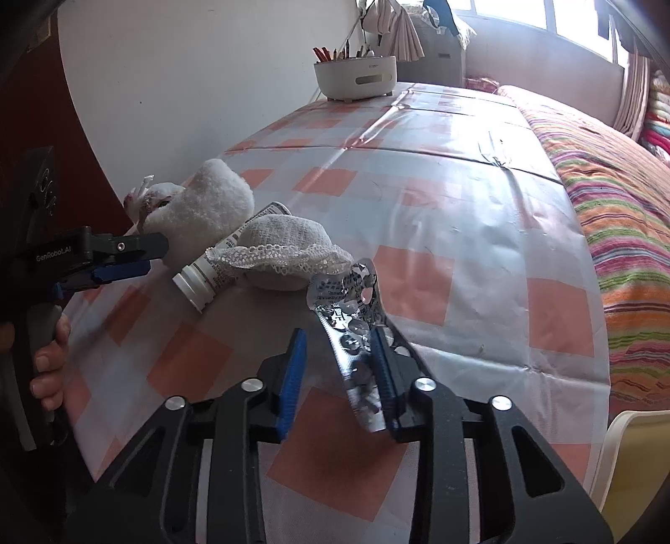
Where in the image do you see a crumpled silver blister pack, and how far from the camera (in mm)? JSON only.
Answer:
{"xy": [352, 310], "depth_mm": 133}

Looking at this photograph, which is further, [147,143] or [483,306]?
[147,143]

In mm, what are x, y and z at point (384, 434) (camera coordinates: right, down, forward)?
(23, 76, 105)

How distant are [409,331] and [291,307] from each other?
0.075 meters

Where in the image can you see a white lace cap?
(285, 247)

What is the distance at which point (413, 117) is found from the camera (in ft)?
1.316

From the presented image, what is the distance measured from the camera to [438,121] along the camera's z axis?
14.80 inches

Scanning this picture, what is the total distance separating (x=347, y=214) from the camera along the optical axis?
0.221 m

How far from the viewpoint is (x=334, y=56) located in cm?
52.2

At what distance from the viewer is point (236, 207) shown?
0.188m

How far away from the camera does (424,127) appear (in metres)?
0.358

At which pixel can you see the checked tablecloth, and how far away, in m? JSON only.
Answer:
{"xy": [419, 188], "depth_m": 0.233}

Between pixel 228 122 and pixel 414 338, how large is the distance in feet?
2.454

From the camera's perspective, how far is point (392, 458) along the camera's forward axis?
0.096 m

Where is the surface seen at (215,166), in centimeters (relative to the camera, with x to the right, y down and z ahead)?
(-10.2, -9.1, 18.7)

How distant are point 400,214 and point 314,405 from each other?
16.4 centimetres

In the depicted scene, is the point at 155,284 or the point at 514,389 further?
the point at 155,284

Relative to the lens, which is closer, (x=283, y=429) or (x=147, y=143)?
(x=283, y=429)

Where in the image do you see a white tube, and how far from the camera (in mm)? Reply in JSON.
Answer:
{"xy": [205, 280], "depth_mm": 161}

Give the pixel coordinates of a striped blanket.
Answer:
[620, 209]

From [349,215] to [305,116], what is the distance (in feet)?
1.355

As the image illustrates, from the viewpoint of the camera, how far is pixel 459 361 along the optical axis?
121 mm
